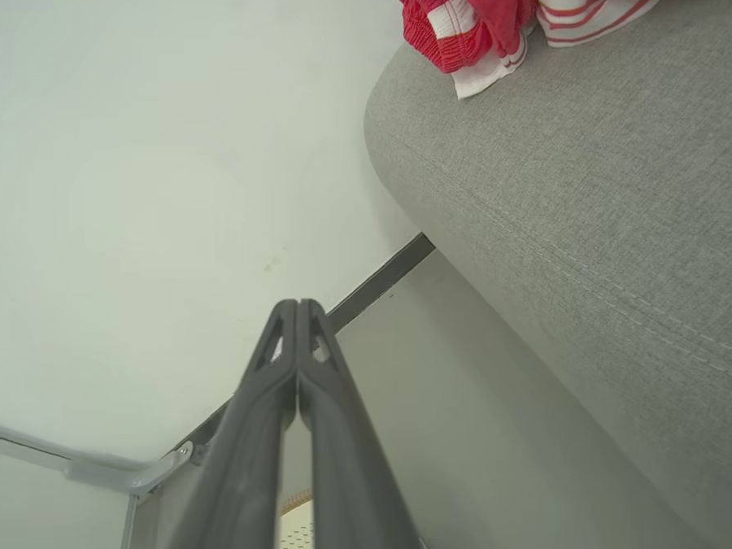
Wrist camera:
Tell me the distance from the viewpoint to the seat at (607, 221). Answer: I'd estimate 20.8 centimeters.
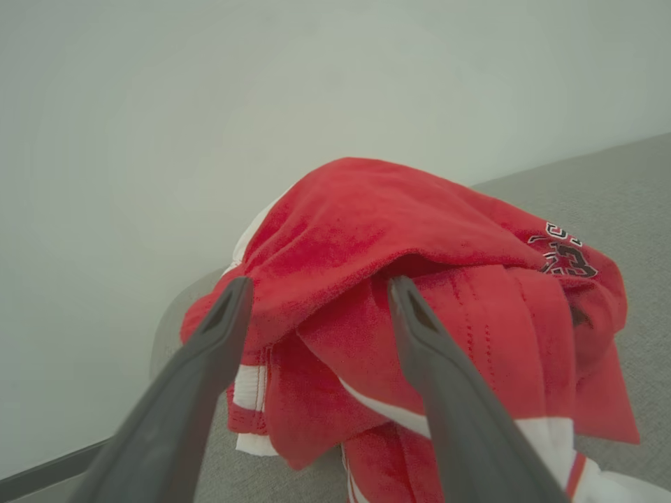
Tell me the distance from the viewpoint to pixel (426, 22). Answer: I'd estimate 40.6 centimeters.
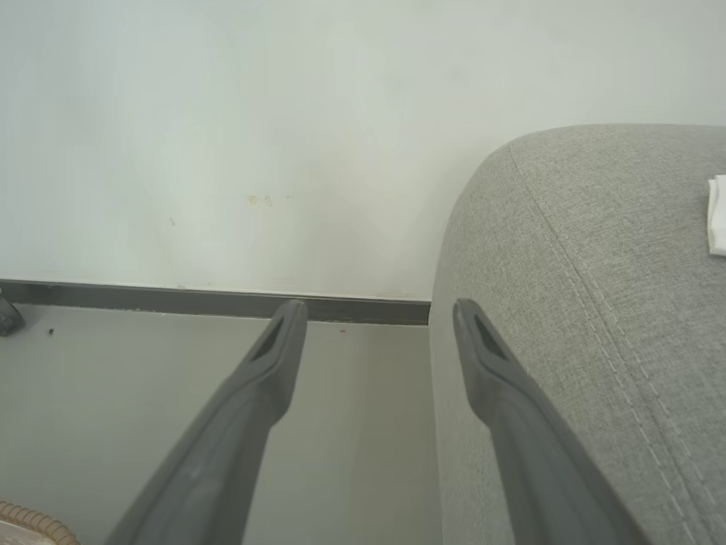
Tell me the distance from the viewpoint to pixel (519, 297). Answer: I'd estimate 19.4 centimeters.
